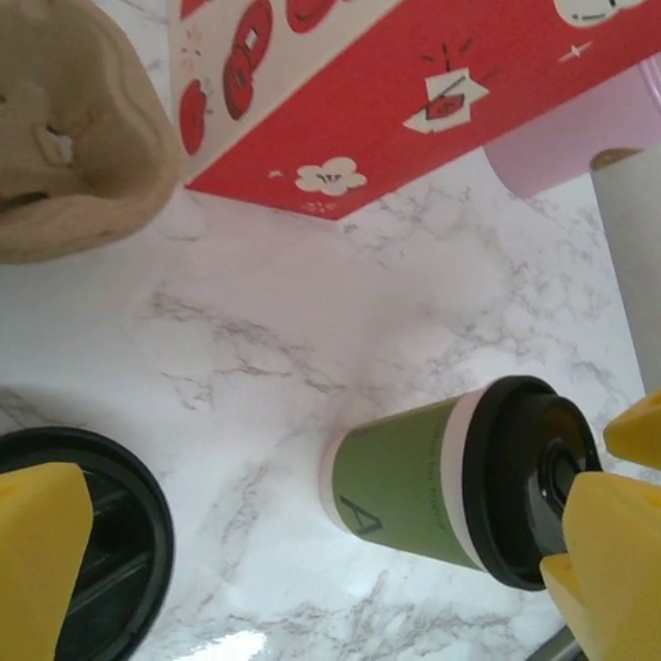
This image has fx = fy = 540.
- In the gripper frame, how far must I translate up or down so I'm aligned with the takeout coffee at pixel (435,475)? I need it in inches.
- Down by 3.5 inches
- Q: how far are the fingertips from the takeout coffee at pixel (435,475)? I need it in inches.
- About 5.4 inches
